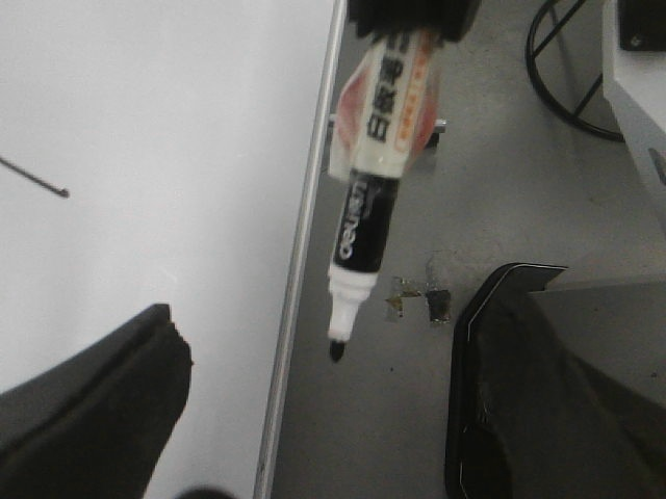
Query: Where along the depth axis is pixel [591, 404], counting from the camera? (Unit: cm)
Result: 7.3
Query: Where along the depth axis is pixel [159, 209], counting from the camera? (Unit: cm)
Result: 34.8
Query: Where along the depth axis is pixel [482, 261], counting from the camera? (Unit: cm)
Result: 111.5
Query: Where along the depth axis is pixel [620, 352], counting from the camera? (Unit: cm)
Result: 60.1
Query: Where along the depth axis is pixel [159, 202], counting from the camera? (Unit: cm)
Result: 34.8
Query: Where along the depth axis is pixel [459, 430], counting from the camera? (Unit: cm)
Result: 92.9
Query: Tell me the distance between the camera and pixel [226, 471]. (Unit: cm)
Result: 37.1
Query: How far is pixel [159, 202] located from pixel [459, 430]? (Unit: cm)
Result: 77.9
